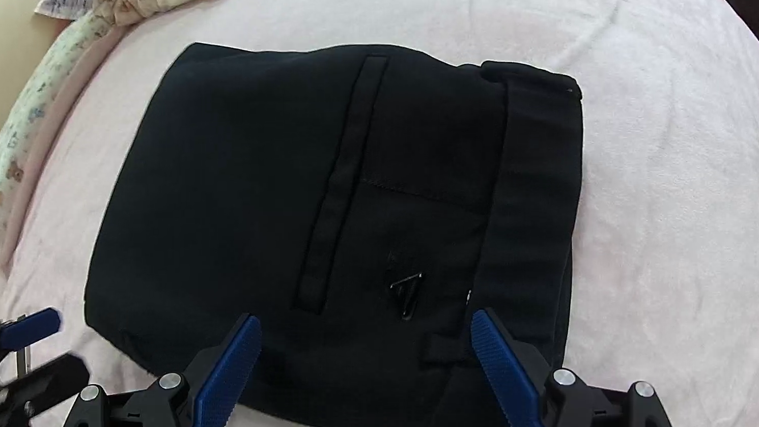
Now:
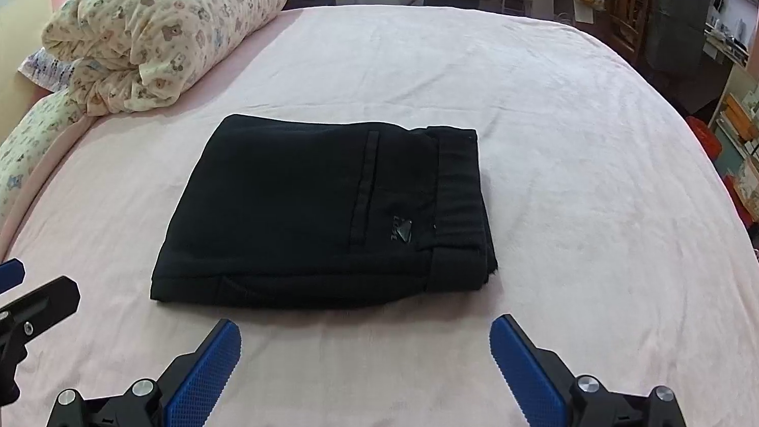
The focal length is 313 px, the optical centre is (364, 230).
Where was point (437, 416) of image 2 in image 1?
[604, 371]
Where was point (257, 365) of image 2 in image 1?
hidden
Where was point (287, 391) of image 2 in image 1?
hidden
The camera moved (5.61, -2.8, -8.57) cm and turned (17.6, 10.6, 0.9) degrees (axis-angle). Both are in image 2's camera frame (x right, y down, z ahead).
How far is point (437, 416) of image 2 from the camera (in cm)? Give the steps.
Match in image 1: (604, 371)
Lens distortion: too large to triangulate
Depth: about 19.8 cm
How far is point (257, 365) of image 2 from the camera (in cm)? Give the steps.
Match in image 1: hidden, so can't triangulate
Depth: about 23.0 cm
